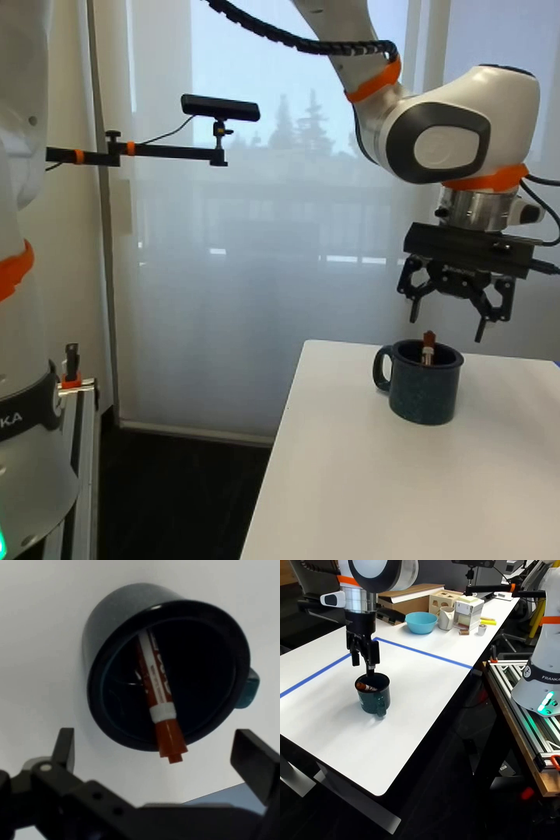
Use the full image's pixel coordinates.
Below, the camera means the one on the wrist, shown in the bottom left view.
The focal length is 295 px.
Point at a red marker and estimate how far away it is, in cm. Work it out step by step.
Position in the image: (159, 680)
Edge pixels: (147, 700), (171, 693)
Span in pixels = √((171 - 147)² + (700 - 693)²) = 25 px
Real span ≈ 1.6 cm
Depth = focal length · real span / span in pixels = 295 · 1.6 / 25 = 18.9 cm
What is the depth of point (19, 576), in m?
0.222
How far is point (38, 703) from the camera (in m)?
0.280
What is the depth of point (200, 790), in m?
0.373
